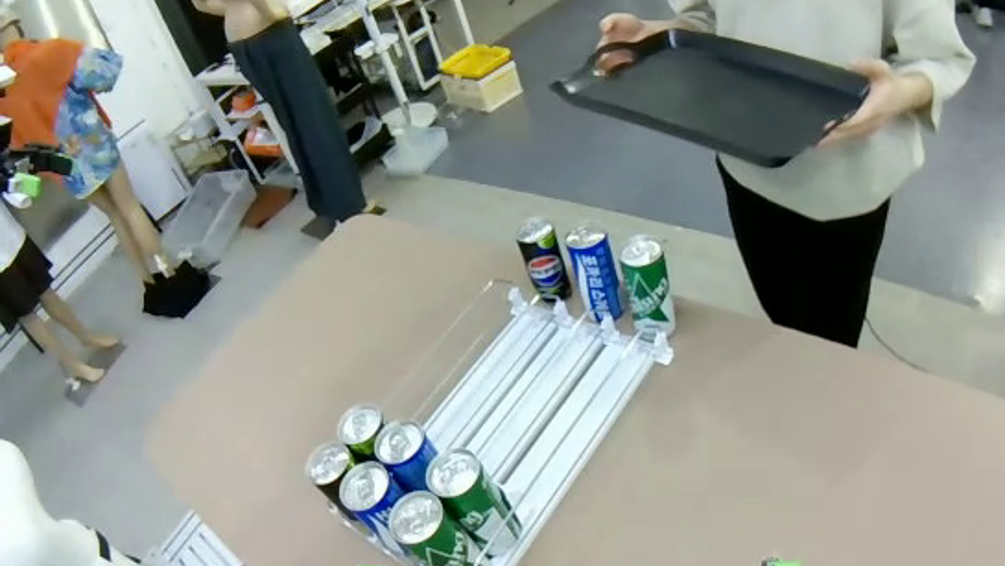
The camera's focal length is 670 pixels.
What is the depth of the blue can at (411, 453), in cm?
64.3
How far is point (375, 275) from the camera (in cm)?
105.3
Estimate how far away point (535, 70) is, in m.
3.49
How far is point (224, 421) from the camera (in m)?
0.92
